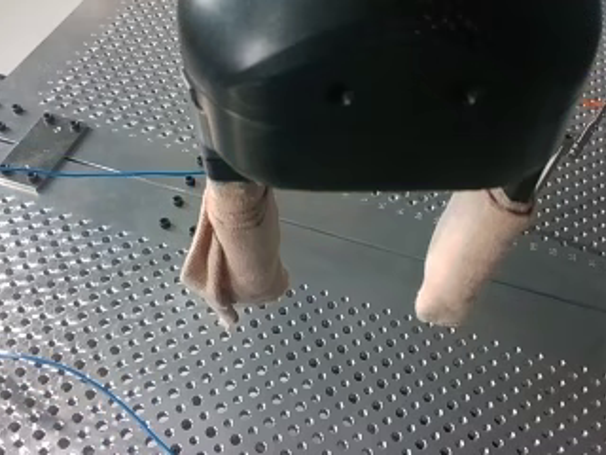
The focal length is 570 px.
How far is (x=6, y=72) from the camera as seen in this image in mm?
1665

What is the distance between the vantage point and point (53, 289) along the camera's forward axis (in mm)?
512

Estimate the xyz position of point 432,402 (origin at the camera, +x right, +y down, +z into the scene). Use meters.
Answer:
(0.107, 0.145, 0.470)

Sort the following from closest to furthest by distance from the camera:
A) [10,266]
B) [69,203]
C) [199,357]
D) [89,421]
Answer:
[89,421] → [199,357] → [10,266] → [69,203]

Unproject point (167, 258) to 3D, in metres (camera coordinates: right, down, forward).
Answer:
(-0.126, 0.029, 0.543)

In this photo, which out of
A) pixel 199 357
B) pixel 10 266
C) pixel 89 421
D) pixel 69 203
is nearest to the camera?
pixel 89 421

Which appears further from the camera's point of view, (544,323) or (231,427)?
(544,323)

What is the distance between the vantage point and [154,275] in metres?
0.529

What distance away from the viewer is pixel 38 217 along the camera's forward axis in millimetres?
559

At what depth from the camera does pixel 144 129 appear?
25.30 inches

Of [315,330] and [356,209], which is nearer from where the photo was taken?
[315,330]

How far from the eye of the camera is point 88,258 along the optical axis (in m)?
0.533

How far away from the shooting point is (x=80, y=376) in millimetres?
439

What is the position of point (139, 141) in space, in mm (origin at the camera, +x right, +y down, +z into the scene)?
(-176, -92, 631)

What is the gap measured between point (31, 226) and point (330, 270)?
28.4 centimetres

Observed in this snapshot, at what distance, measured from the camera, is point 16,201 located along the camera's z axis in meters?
0.567

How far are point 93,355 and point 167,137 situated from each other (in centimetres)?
26.1

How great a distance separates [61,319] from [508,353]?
0.388 m

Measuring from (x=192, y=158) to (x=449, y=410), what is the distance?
36.2 centimetres

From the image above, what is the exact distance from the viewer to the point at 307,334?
19.70 inches

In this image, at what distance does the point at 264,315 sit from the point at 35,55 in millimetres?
443

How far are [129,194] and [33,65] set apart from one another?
0.237 m

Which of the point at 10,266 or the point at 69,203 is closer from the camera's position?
the point at 10,266
